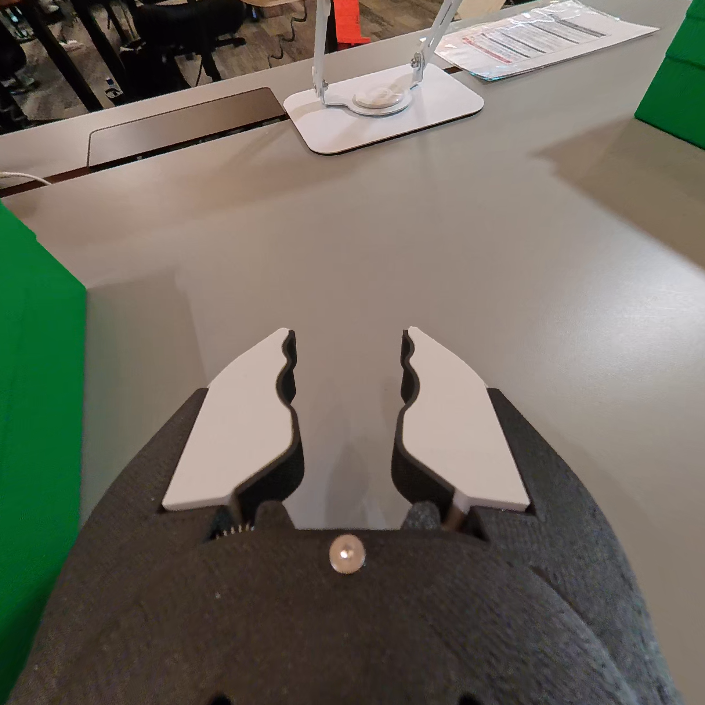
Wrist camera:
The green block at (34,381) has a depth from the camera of 17.0 centimeters.
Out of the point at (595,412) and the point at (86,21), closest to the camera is the point at (595,412).
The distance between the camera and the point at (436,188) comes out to 29.5 centimeters.
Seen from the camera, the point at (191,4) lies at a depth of 132.1 centimeters.
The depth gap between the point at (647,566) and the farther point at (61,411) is 4.1 centimeters.
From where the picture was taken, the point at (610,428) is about 17.4 centimeters away.
